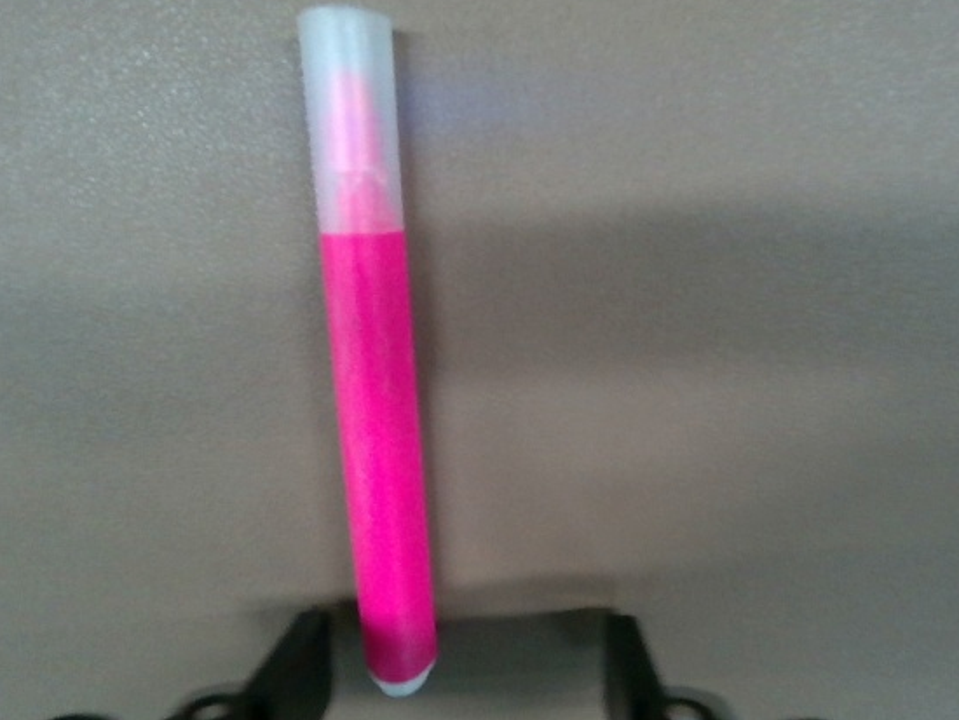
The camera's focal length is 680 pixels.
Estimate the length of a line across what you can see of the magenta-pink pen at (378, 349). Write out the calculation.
True size ≈ 1.4 cm
Edge pixels: (331, 354), (411, 346)
Apparent size = √((411 − 331)² + (354 − 346)²) = 80 px
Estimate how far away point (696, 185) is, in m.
0.124
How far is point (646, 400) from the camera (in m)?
0.136
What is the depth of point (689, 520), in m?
0.143
